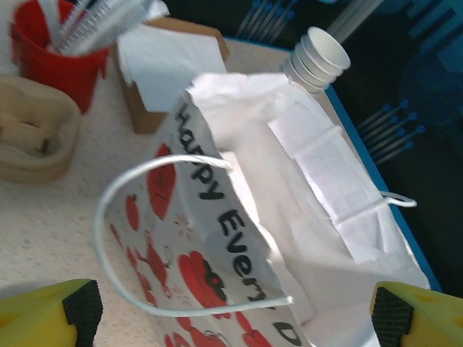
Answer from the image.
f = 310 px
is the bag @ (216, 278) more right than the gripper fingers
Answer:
No.
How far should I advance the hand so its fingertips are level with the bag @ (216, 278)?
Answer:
3.3 in.
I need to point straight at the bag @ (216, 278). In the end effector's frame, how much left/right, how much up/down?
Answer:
Left by 0.5 in / down by 3.0 in.
